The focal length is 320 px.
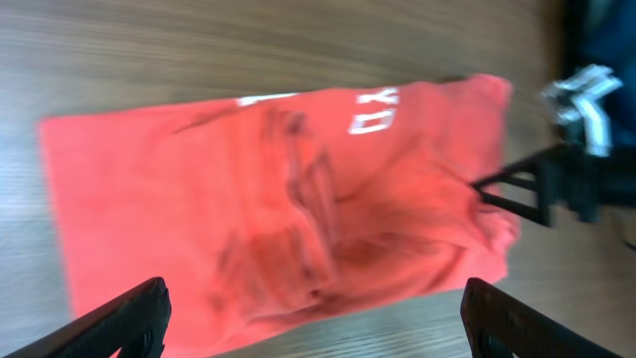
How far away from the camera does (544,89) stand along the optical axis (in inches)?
17.86

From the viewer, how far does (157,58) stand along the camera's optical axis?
0.811 ft

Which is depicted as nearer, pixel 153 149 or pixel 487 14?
pixel 153 149

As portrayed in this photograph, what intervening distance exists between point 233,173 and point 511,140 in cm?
36.3

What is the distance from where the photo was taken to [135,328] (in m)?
0.078

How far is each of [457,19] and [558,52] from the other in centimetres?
20.8

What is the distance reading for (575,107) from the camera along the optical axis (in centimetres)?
29.1

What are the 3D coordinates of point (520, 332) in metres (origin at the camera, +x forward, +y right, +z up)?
(0.069, 0.044, -0.033)

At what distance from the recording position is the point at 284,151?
278 millimetres

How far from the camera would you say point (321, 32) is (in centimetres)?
30.7

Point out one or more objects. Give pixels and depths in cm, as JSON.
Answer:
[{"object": "lettering", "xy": [365, 129], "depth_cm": 31.2}, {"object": "red shirt", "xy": [269, 210], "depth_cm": 27.1}]

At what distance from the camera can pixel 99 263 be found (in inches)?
9.00

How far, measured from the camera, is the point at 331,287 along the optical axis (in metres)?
0.290

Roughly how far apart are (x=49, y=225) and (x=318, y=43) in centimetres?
25.9

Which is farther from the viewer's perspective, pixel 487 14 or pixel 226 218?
pixel 487 14

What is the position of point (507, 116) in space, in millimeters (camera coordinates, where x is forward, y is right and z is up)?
(420, 247, 82)

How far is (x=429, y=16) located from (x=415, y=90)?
10.3 centimetres

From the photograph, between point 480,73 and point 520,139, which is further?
point 520,139
